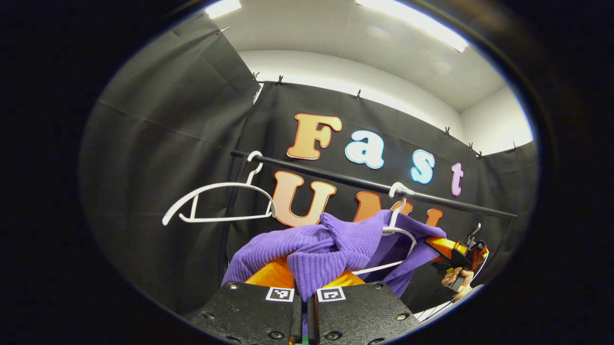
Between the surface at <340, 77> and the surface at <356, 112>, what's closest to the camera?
The surface at <356, 112>
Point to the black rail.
<336, 178>
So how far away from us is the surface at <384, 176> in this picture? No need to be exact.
30 inches
